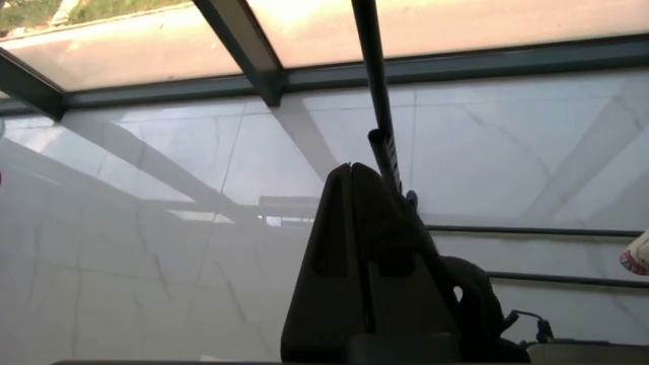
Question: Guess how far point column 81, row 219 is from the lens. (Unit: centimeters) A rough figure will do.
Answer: Approx. 156 centimeters

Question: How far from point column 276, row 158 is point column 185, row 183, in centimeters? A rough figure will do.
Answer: Approx. 44 centimeters

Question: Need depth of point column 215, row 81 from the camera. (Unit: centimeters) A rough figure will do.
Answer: Approx. 145 centimeters

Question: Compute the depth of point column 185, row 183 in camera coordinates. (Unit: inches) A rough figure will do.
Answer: Approx. 58 inches

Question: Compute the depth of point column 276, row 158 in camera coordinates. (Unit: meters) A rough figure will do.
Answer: Approx. 1.36 meters

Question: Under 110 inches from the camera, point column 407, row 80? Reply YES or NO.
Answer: YES

